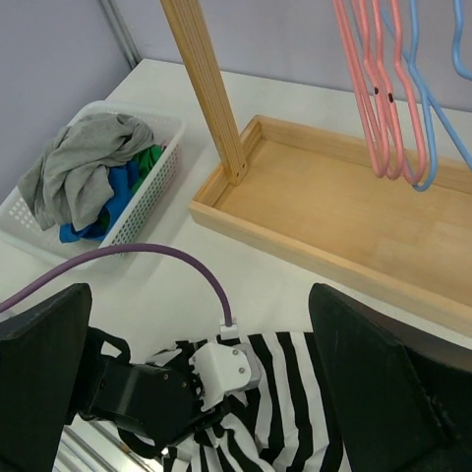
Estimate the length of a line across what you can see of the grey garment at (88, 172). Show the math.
Physical size ≈ 13.4 cm
Edges: (49, 142), (112, 190)
Size in pixels = sqrt((112 - 49)^2 + (190 - 142)^2) = 79 px
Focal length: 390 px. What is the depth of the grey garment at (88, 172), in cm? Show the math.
Depth = focal length * physical size / size in pixels = 390 * 13.4 / 79 = 66.2 cm
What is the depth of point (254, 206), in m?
0.679
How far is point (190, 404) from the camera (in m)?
0.336
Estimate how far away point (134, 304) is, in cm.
64.4
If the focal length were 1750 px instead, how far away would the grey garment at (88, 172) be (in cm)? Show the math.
Depth = focal length * physical size / size in pixels = 1750 * 13.4 / 79 = 296.8 cm
